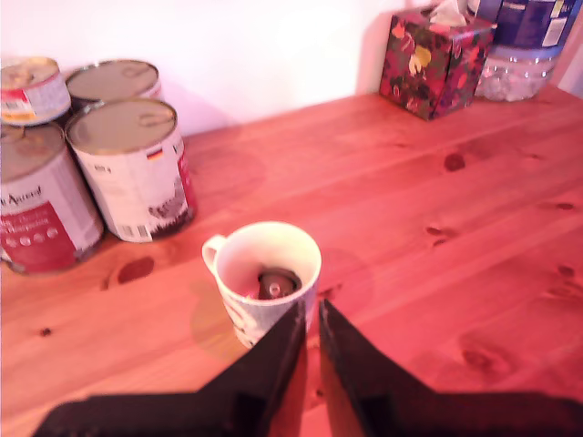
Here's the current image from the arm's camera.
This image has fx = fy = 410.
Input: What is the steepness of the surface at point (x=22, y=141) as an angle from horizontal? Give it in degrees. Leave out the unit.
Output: 4
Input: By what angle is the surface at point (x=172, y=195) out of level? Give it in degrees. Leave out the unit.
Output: 89
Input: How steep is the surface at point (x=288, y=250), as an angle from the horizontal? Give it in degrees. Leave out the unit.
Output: 77
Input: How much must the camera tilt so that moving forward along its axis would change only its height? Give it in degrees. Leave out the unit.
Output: 47
